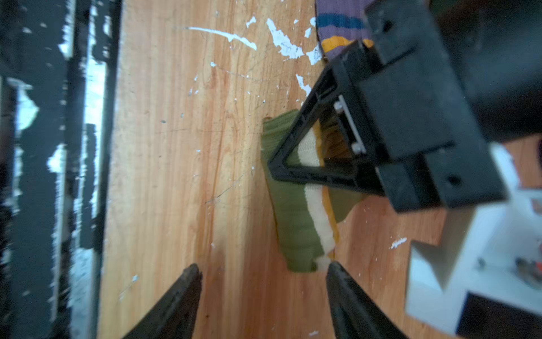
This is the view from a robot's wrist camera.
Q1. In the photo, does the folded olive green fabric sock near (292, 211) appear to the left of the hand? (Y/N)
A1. N

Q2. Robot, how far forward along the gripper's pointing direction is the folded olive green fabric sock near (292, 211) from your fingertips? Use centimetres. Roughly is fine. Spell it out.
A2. Five centimetres

